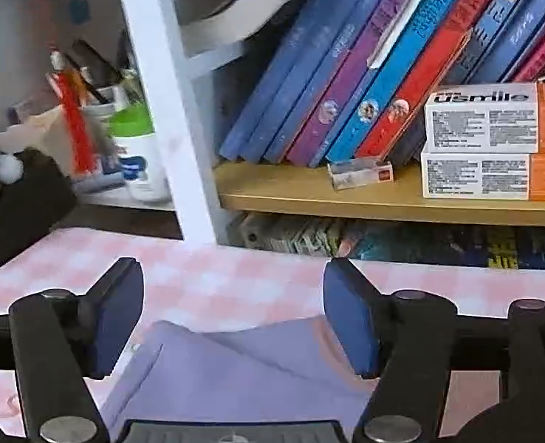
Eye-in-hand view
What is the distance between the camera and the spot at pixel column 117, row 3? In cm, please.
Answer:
Around 78.3 centimetres.
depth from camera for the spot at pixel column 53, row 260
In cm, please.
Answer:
Around 53.4 centimetres.
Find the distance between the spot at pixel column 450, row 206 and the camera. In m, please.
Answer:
Around 0.419 metres.
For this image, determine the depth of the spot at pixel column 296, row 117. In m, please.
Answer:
Around 0.514 metres.
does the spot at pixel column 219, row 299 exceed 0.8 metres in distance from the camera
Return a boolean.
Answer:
False
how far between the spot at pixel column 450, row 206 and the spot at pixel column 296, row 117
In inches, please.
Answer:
Around 6.9 inches.
